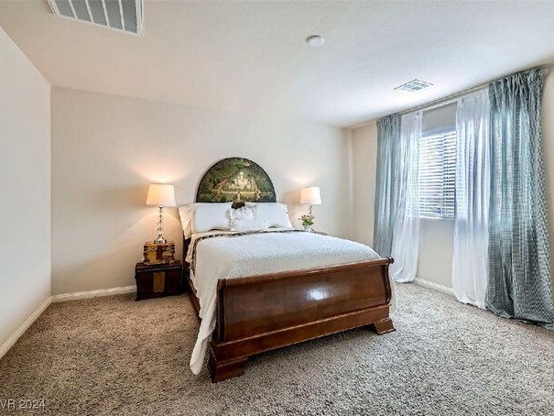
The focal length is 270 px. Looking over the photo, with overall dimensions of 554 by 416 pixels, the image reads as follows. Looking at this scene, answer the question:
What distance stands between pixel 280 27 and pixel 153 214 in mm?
2653

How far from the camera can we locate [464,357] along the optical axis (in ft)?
6.51

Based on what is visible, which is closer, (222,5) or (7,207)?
(222,5)

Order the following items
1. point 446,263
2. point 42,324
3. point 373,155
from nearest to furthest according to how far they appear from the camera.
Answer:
point 42,324
point 446,263
point 373,155

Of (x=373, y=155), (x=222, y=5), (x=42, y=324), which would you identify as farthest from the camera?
(x=373, y=155)

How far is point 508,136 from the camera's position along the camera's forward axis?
271 centimetres

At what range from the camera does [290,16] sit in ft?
6.26

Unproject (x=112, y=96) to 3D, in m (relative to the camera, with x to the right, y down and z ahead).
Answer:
(-1.98, -1.34, 3.36)

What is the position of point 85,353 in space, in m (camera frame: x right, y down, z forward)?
(-1.42, 1.08, 2.08)

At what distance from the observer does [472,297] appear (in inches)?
119

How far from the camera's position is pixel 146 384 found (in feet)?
5.67

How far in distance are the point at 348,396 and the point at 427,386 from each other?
516 mm

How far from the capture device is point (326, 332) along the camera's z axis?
2137 millimetres

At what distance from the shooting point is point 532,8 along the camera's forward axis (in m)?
1.77

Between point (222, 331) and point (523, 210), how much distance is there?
9.61 feet

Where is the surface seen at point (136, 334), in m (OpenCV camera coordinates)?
(-1.19, 1.08, 2.36)

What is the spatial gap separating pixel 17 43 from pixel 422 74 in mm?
3589

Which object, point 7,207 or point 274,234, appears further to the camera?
point 274,234

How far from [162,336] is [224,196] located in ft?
6.60

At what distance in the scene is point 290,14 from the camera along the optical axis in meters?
1.88

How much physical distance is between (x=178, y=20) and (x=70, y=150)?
2170 millimetres

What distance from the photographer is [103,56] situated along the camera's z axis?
2.46m

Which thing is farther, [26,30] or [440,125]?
[440,125]
